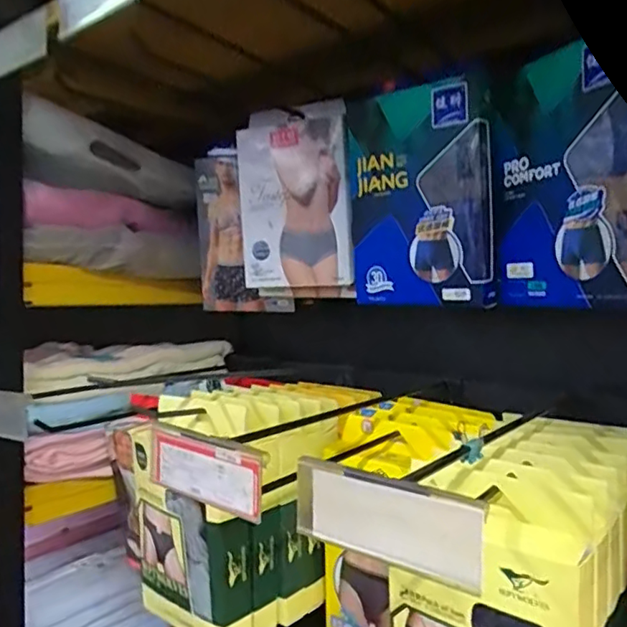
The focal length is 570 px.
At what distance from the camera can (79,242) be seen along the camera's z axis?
2.083ft

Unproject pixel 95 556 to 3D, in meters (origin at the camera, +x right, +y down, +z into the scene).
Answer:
(-0.322, 0.359, 0.843)

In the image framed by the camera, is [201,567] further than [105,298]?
No

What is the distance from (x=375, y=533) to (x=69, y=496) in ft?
1.720

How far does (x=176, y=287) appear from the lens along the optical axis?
2.509 feet

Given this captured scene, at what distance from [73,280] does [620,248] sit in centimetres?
56.2

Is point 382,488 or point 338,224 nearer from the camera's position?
point 382,488

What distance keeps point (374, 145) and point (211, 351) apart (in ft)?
1.414

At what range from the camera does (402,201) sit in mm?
501

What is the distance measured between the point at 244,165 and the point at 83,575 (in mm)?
598

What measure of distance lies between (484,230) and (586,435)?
188 millimetres

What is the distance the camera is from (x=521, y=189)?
45.5 centimetres

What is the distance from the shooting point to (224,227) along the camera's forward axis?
0.700m

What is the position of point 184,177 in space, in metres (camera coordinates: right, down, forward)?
(-0.162, -0.171, 0.718)

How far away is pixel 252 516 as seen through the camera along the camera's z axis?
1.065 feet

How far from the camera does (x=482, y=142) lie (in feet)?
1.509

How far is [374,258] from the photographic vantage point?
53.3cm

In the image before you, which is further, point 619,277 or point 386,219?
point 386,219

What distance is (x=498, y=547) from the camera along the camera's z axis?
13.78 inches

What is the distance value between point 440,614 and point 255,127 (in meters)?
0.471

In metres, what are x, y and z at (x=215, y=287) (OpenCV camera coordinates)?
(-0.127, -0.034, 0.738)

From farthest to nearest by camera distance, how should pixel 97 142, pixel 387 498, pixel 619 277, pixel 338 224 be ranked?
pixel 97 142
pixel 338 224
pixel 619 277
pixel 387 498

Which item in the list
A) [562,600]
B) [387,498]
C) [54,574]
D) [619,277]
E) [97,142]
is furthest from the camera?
[54,574]
